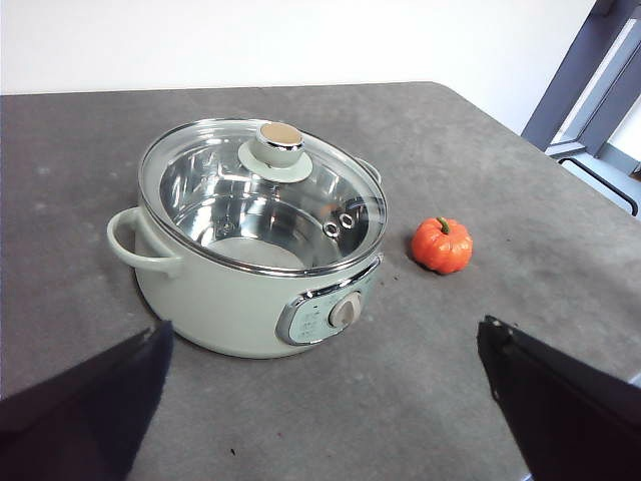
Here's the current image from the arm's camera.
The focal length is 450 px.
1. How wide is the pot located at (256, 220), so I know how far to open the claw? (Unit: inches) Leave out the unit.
9.0
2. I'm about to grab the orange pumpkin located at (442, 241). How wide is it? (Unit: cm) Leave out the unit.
7.9
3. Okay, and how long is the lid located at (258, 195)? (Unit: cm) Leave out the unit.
23.9
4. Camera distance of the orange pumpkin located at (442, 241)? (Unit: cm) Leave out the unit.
60.0
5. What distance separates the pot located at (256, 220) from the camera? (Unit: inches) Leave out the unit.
22.1
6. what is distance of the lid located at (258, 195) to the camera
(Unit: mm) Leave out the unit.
537
